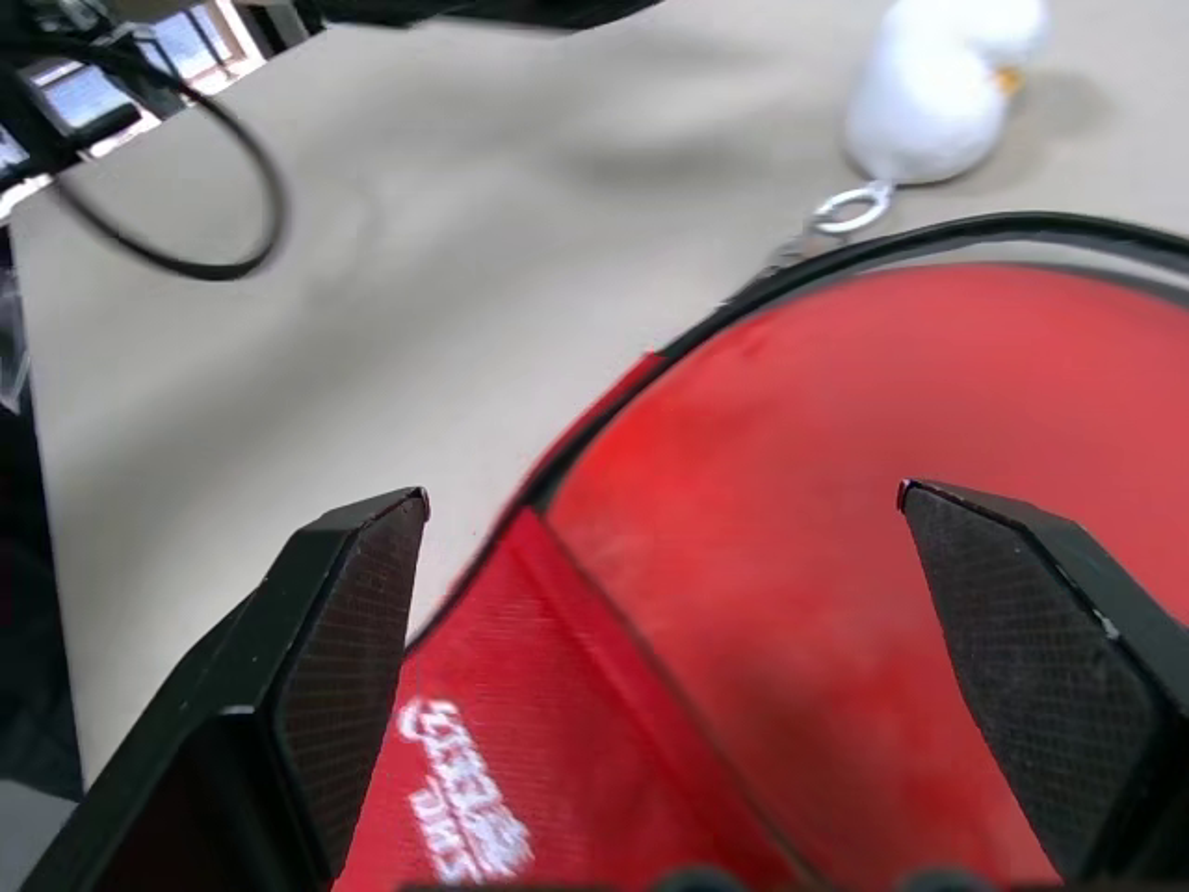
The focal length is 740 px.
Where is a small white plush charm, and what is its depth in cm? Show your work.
Position in the image: (926, 112)
Endpoints: (873, 55), (1006, 109)
Span in pixels = √((1006 − 873)² + (109 − 55)²) = 144 px
True span ≈ 4.3 cm
Depth = focal length × true span ÷ span in pixels = 740 × 4.3 ÷ 144 = 22.1 cm
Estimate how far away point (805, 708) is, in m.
0.141
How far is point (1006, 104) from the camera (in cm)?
24.2
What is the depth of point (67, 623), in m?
0.242
